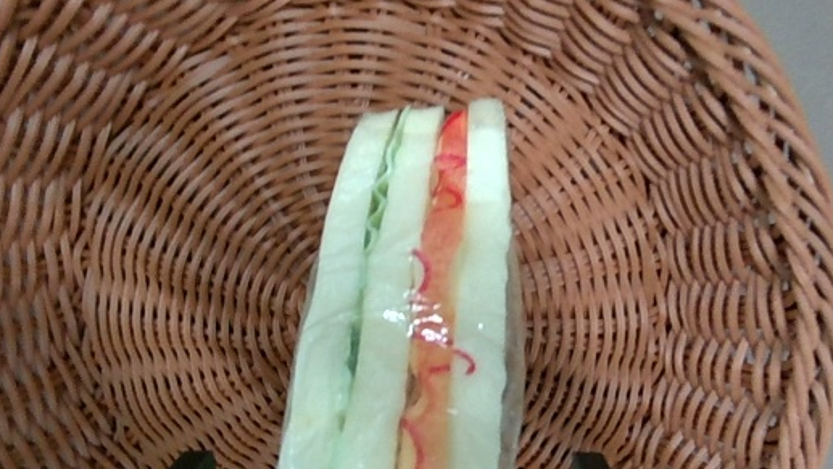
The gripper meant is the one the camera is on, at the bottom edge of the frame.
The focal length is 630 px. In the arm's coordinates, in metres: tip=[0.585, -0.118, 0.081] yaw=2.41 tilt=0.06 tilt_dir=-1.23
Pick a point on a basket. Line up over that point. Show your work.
Basket: pixel (153, 78)
Going straight down, the gripper lands at: (399, 463)
Offset right in the picture ~ -0.090 m
Offset up in the picture ~ 0.108 m
Picture right, in the arm's axes = (cos(yaw), sin(yaw)) = (cos(2.41), sin(2.41)) = (-0.744, 0.668)
Picture up, in the arm's axes = (-sin(yaw), cos(yaw)) = (-0.668, -0.744)
Move = offset right * picture right + offset up * picture up = -0.090 * (-0.744, 0.668) + 0.108 * (-0.668, -0.744) = (-0.005, -0.140) m
Goal = tip + move = (0.585, -0.118) + (-0.005, -0.140) = (0.580, -0.258) m
Length of the move = sqrt((-0.005)**2 + (-0.140)**2) = 0.140 m
Lined up before moving (within 0.02 m)? 0.140 >= 0.02, so no
